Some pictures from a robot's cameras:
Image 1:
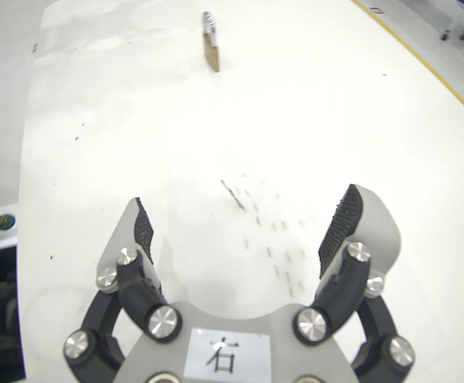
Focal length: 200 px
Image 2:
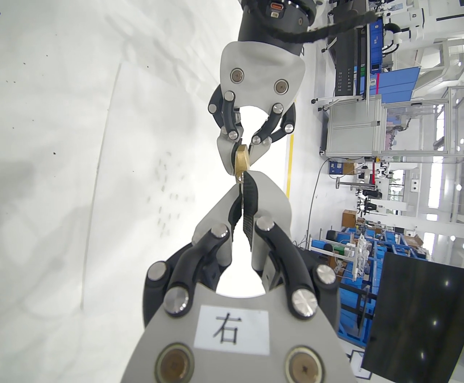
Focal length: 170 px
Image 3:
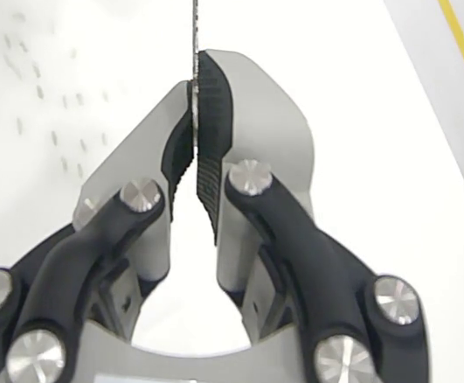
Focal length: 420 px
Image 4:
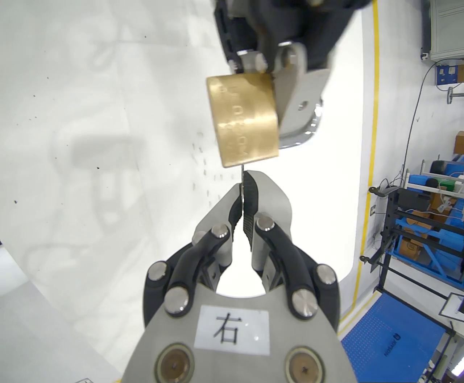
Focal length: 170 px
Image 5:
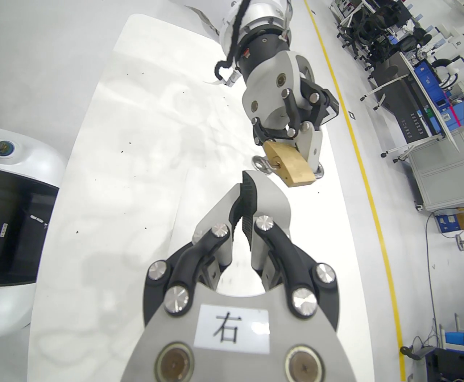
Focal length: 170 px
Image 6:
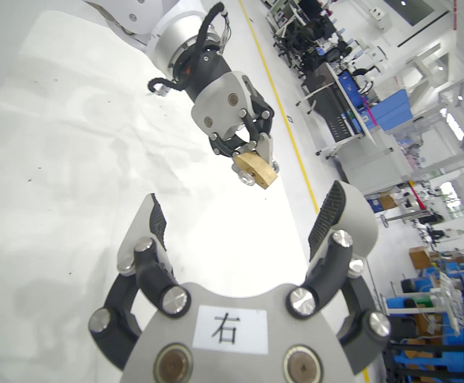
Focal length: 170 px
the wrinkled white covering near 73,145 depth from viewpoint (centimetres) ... 25
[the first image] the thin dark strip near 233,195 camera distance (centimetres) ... 20
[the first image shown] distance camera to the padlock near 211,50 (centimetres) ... 26
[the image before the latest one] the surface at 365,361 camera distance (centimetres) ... 32
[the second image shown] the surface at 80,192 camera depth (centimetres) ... 18
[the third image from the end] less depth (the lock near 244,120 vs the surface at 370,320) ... lock near 244,120
